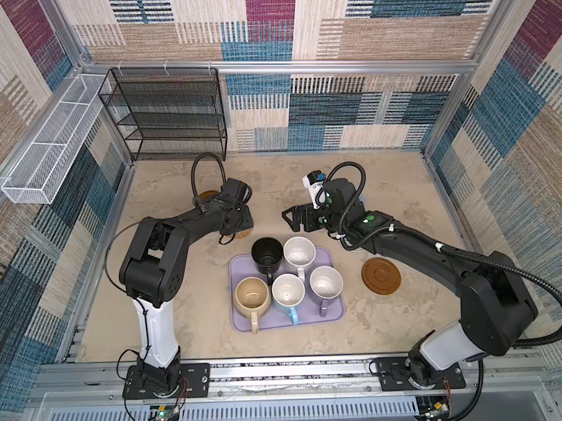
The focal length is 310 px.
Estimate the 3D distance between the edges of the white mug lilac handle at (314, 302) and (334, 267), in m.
0.106
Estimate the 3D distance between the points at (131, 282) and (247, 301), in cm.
40.6
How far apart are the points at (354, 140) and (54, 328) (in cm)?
114.4
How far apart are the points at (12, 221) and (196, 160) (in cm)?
43.4
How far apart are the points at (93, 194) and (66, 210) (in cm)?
14.6
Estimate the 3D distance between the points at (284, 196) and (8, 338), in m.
0.809
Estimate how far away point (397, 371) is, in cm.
75.1
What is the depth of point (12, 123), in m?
0.705
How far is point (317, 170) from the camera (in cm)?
78.2
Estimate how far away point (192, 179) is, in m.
0.846
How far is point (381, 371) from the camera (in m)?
0.753
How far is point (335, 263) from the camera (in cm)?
94.0
